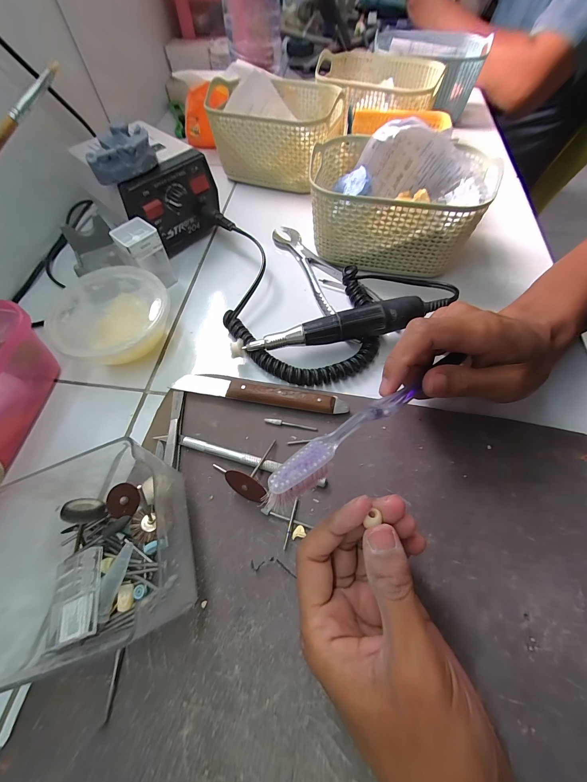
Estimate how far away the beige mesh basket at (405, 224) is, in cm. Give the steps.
Opposite edges: (309, 180), (501, 180)
Physical span across the line of sight ≈ 20.3 cm
Apparent span = 501 - 309 = 192 px
Focal length ≈ 300 px
Distance = focal length × physical span / apparent span = 300 × 20.3 / 192 = 31.7 cm
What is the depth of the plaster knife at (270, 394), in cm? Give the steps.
Opposite edges: (178, 379), (348, 407)
Physical span across the line of sight ≈ 14.8 cm
Apparent span = √((348 - 178)² + (407 - 379)²) = 172 px
Distance = focal length × physical span / apparent span = 300 × 14.8 / 172 = 25.8 cm
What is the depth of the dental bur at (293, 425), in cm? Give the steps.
Opposite edges: (264, 420), (317, 428)
Physical span across the line of sight ≈ 4.5 cm
Apparent span = √((317 - 264)² + (428 - 420)²) = 54 px
Distance = focal length × physical span / apparent span = 300 × 4.5 / 54 = 25.0 cm
